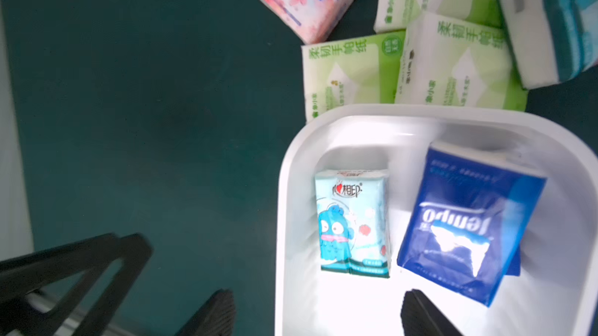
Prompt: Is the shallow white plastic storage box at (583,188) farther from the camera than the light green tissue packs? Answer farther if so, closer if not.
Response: Closer.

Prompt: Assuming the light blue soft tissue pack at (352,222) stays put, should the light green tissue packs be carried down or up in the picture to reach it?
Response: Down.

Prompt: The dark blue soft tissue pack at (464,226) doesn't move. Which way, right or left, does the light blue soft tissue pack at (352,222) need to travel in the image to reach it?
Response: Right.

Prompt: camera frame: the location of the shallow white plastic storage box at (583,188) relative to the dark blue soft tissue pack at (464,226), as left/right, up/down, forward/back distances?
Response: 4.4 centimetres right; 2.1 centimetres up; 2.0 centimetres back.

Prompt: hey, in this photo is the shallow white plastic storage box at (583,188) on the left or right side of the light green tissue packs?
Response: Right.

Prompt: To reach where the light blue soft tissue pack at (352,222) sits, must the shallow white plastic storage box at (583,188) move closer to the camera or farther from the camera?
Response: Farther.

